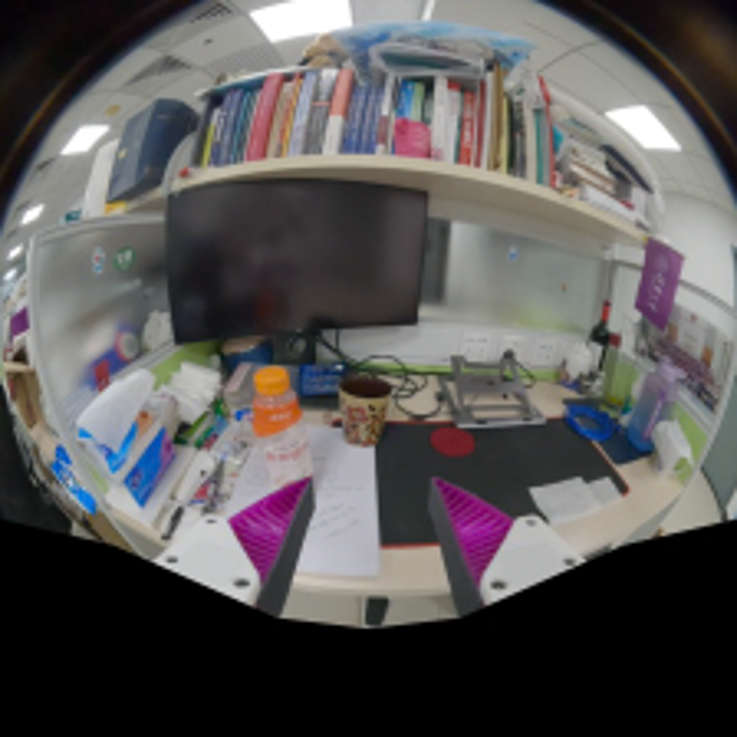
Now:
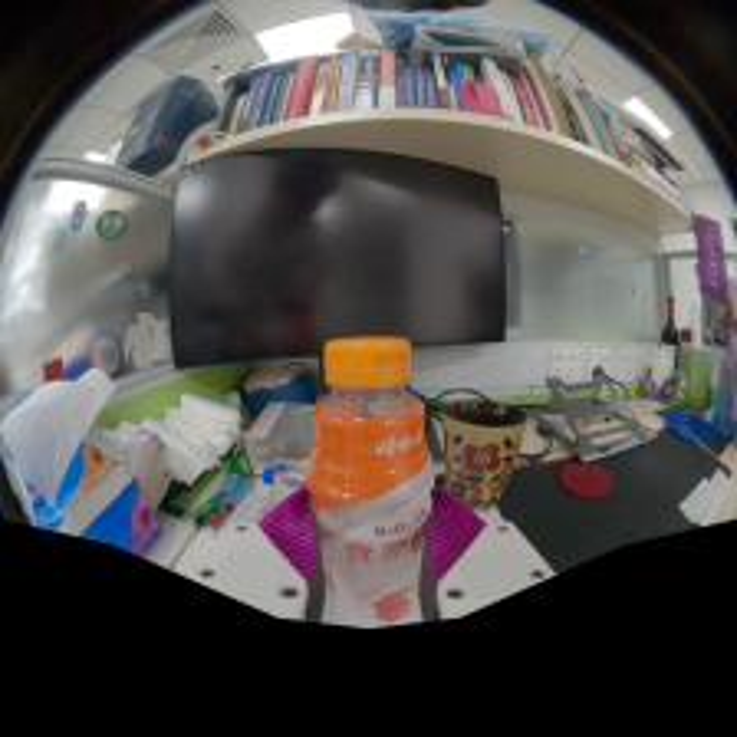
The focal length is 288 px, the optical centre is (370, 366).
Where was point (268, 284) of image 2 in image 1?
[238, 287]
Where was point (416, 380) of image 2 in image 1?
[347, 347]
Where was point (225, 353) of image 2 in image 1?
[210, 334]
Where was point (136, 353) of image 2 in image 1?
[150, 341]
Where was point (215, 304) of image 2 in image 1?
[202, 301]
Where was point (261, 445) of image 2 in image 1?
[234, 396]
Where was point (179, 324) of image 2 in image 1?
[178, 318]
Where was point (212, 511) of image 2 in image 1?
[205, 439]
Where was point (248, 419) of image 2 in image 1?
[226, 375]
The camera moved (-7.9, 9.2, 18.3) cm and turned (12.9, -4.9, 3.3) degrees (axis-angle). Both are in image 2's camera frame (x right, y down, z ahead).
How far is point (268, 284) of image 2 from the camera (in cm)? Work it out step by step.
Match in image 1: (238, 287)
Lens distortion: too large to triangulate
Depth by eye ≈ 36.9 cm
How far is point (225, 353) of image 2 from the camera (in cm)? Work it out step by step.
Match in image 1: (210, 334)
Lens distortion: too large to triangulate
Depth by eye ≈ 37.1 cm
